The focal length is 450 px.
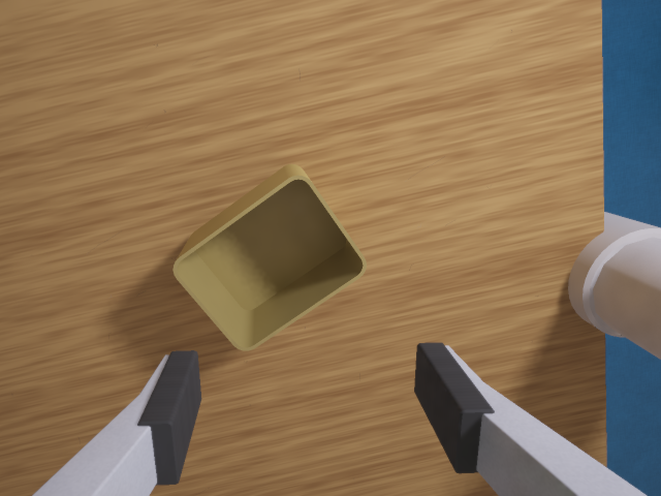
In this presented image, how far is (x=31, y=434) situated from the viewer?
0.351 m

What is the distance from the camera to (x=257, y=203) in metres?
0.263

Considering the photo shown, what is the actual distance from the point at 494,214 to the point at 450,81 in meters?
0.104

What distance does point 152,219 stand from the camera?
31.6 cm

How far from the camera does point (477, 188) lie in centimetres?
34.6

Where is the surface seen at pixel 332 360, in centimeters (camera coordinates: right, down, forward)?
(0.1, 9.2, 37.0)

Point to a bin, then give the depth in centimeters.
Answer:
[269, 259], 33.5 centimeters

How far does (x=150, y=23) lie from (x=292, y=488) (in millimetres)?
390

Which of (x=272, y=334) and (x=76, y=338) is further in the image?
(x=76, y=338)

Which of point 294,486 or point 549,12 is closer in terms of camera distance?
point 549,12

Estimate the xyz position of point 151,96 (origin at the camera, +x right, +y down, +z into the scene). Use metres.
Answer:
(-0.121, -0.102, 0.293)

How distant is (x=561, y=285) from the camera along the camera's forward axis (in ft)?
1.246

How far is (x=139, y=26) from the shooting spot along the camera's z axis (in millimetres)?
280

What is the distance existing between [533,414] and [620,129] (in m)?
1.141

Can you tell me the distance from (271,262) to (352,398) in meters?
0.141

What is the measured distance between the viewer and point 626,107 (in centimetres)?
125.9

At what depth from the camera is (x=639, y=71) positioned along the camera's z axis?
123.6cm

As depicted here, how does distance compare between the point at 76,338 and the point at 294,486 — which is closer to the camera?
the point at 76,338
